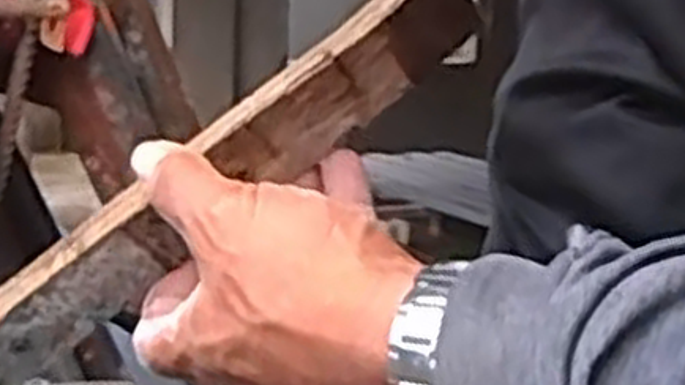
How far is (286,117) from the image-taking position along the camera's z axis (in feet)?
1.423

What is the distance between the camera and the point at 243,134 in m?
0.430

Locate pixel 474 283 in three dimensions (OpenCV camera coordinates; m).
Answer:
(0.035, 0.024, 0.318)

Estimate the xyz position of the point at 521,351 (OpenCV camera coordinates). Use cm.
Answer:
(4.5, 4.0, 29.9)

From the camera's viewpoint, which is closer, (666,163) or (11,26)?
(666,163)

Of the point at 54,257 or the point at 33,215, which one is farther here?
the point at 33,215

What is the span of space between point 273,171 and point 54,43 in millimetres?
229

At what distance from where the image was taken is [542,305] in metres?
0.303

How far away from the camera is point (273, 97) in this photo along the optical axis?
42.7cm

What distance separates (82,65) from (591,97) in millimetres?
338

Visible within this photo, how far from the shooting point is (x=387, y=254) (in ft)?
1.173

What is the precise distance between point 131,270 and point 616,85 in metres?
0.198

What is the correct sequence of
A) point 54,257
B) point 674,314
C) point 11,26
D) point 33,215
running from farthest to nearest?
point 33,215 → point 11,26 → point 54,257 → point 674,314

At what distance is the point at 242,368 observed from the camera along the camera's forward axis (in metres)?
0.374

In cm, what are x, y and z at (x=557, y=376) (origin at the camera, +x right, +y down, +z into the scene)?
(5.2, 4.4, 28.7)

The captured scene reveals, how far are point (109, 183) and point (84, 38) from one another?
0.096 m

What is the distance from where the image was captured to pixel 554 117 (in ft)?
1.531

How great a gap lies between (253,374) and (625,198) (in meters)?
0.163

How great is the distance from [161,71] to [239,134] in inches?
21.51

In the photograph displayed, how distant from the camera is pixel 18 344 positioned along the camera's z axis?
44.9 centimetres

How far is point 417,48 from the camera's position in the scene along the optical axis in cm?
43.4

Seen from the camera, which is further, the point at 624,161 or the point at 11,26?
the point at 11,26

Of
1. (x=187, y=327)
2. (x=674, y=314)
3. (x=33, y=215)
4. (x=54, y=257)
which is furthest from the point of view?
(x=33, y=215)
